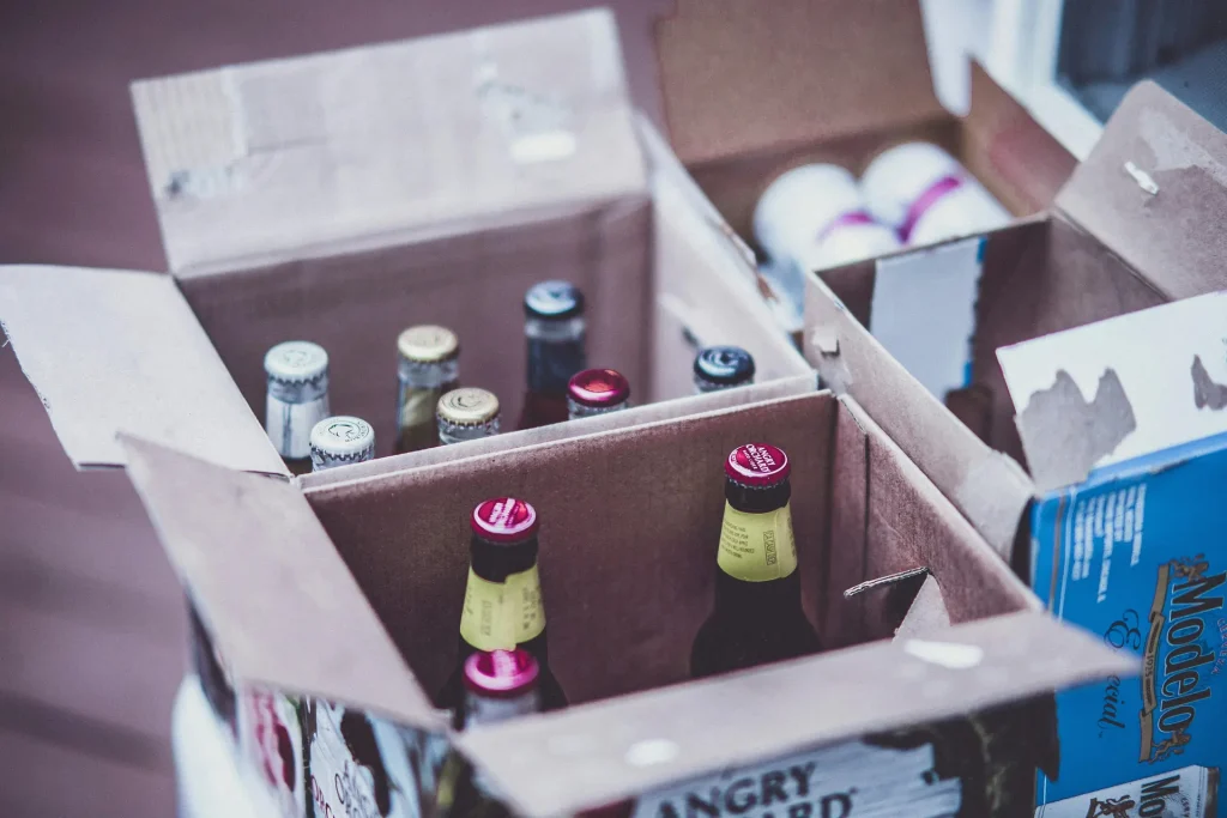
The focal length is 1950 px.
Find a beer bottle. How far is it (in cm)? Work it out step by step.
Position in the image: (755, 570)
Edge pixels: (748, 666), (762, 443)
Apparent size = √((762 - 748)² + (666 - 443)²) = 223 px
Real size ≈ 10.4 cm
Distance = focal length × real size / apparent size = 1950 × 10.4 / 223 = 90.9 cm
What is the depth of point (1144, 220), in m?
0.945
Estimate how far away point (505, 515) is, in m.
0.834
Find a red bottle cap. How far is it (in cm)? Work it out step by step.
Position in the image: (501, 672)
Edge pixels: (464, 673), (541, 671)
Apparent size = √((541 - 464)² + (673 - 671)²) = 77 px
Real size ≈ 3.1 cm
Distance = focal length × real size / apparent size = 1950 × 3.1 / 77 = 78.5 cm
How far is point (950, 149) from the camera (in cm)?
117.1
